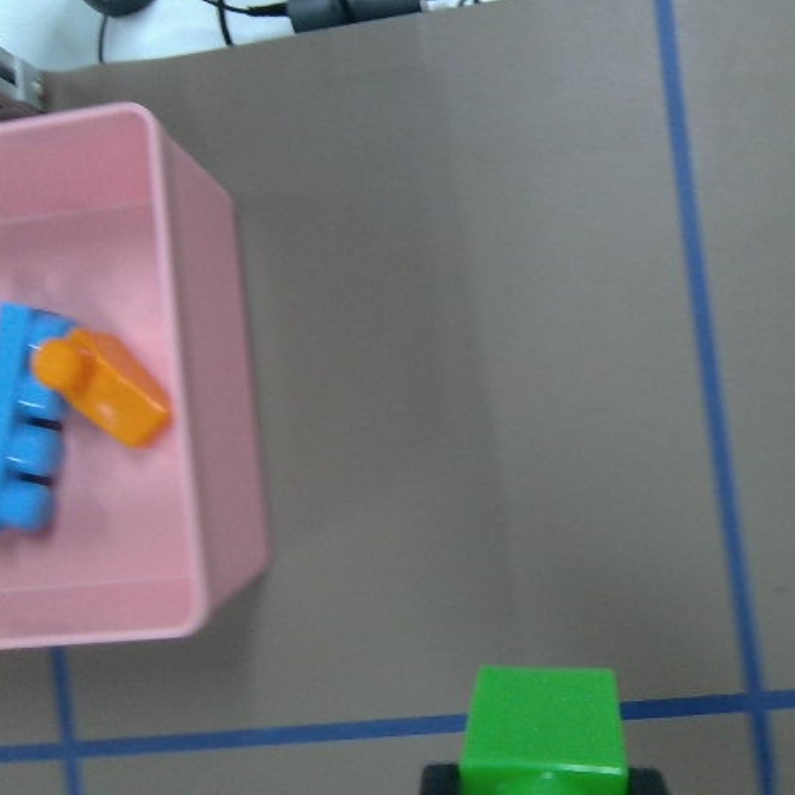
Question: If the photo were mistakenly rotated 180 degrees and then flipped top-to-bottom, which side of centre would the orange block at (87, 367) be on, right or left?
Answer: Right.

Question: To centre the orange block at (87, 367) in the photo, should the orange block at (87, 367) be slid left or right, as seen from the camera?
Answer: Right.

